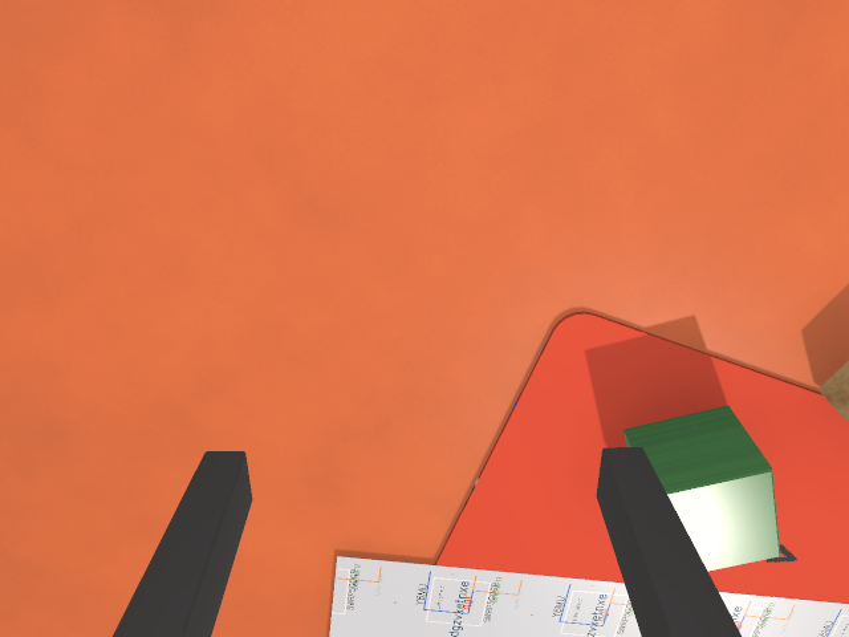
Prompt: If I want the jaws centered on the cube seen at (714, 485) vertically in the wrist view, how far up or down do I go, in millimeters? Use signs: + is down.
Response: 75

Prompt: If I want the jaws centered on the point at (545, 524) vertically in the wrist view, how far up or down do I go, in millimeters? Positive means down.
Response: 128

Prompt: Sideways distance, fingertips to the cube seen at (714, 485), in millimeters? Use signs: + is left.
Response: -97

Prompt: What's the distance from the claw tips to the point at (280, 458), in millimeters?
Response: 169

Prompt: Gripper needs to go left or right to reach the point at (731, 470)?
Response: right

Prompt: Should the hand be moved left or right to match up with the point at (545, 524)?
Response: right

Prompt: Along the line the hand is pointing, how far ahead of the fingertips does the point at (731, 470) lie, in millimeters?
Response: 90

